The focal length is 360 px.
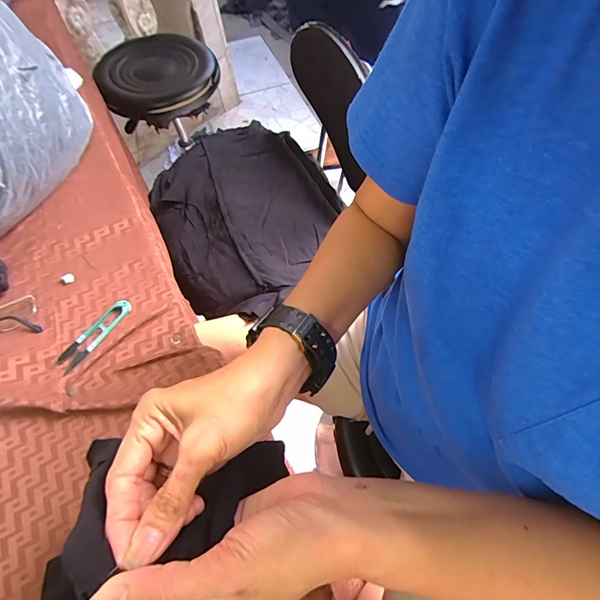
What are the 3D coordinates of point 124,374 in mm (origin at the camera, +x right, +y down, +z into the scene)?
(-197, 83, 427)

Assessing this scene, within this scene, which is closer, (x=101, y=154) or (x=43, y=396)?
(x=43, y=396)

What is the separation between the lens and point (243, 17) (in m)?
1.87

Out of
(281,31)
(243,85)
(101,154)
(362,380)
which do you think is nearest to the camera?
(362,380)

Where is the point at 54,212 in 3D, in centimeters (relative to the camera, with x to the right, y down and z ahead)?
(-35.5, -12.9, 54.4)

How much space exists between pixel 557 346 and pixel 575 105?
13.0cm

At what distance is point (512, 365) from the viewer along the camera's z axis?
232mm

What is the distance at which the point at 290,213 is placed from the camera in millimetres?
645

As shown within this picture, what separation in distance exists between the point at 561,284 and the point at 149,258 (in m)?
0.46

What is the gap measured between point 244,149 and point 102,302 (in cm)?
42.3

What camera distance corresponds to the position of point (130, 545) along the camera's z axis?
0.657ft

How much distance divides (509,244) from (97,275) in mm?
484

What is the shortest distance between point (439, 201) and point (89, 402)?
0.40m

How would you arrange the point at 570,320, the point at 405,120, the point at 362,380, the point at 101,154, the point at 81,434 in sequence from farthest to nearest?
the point at 101,154, the point at 362,380, the point at 81,434, the point at 405,120, the point at 570,320

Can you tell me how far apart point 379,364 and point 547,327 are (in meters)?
0.25

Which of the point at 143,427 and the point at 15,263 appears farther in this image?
the point at 15,263

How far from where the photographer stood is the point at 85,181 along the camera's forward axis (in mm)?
566

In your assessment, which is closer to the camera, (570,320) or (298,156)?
(570,320)

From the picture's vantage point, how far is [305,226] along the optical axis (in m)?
0.63

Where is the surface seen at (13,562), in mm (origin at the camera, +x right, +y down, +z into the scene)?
(-258, 237, 359)

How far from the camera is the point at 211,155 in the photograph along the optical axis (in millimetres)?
705

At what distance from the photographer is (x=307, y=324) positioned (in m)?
0.27

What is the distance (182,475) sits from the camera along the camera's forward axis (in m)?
0.21
